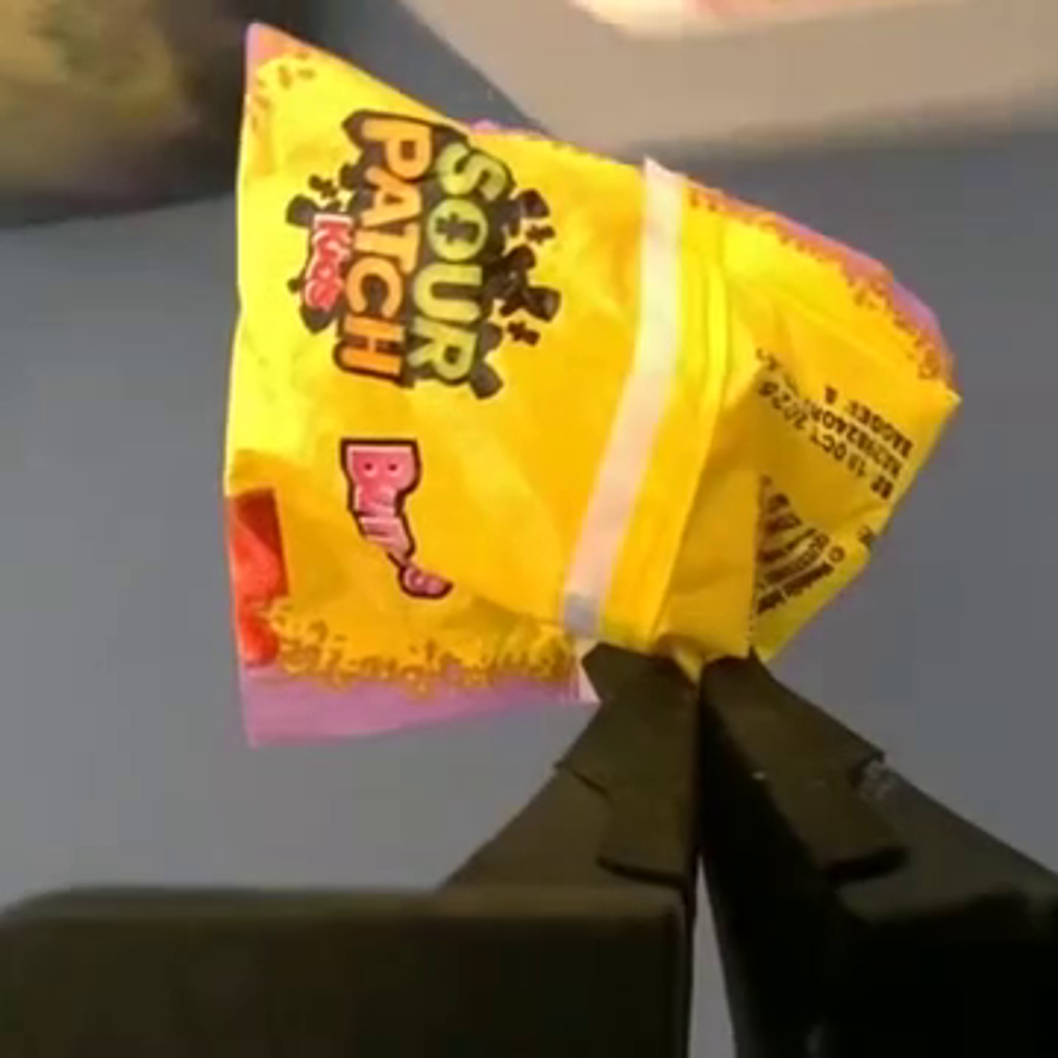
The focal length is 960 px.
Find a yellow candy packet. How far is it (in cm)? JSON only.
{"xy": [592, 395], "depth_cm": 9.3}
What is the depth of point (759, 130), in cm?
18.8
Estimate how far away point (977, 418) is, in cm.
16.9
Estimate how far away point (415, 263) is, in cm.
9.4
